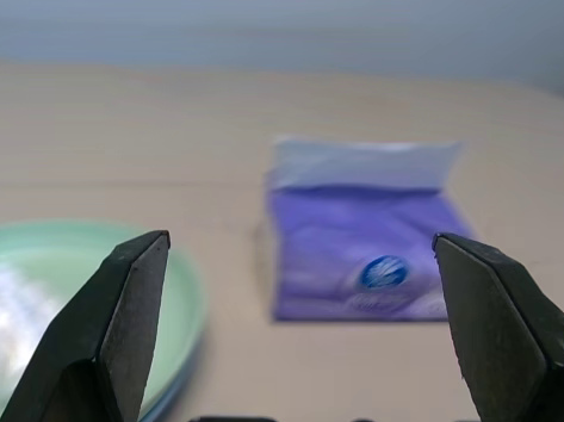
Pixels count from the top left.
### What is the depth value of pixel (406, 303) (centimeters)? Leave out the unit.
27.1

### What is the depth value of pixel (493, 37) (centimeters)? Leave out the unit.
142.8

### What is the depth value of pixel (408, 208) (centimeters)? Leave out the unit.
28.4

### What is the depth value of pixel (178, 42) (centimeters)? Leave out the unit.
128.8

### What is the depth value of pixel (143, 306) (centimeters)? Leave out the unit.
9.6

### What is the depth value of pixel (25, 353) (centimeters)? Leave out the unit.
17.7

